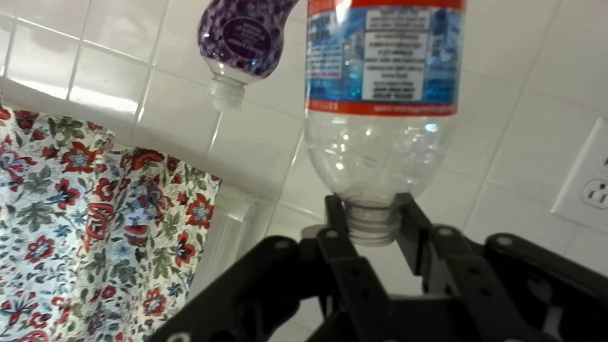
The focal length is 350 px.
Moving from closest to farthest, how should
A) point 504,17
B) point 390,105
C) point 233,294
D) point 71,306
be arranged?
point 233,294
point 390,105
point 504,17
point 71,306

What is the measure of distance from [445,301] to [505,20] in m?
0.38

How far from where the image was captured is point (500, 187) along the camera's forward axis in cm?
39.1

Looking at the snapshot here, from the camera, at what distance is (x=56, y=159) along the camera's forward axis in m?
0.43

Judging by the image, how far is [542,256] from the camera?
0.11m

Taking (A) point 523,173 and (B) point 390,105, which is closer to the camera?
(B) point 390,105

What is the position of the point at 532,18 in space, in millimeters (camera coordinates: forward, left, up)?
(365, -237, 162)

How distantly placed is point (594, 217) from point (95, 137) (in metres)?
0.58

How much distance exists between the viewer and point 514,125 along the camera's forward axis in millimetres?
381

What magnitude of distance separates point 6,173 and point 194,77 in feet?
0.78

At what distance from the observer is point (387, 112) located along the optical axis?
117 mm

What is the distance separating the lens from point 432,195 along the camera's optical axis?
1.331ft

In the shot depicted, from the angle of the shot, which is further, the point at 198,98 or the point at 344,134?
the point at 198,98

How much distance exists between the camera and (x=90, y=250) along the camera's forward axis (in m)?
0.40

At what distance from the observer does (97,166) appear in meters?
0.37

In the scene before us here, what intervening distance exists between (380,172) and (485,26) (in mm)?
333

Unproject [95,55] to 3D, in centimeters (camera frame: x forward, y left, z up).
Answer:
(47.5, 28.7, 16.0)

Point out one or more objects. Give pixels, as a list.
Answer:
- clear plastic water bottle (382,111)
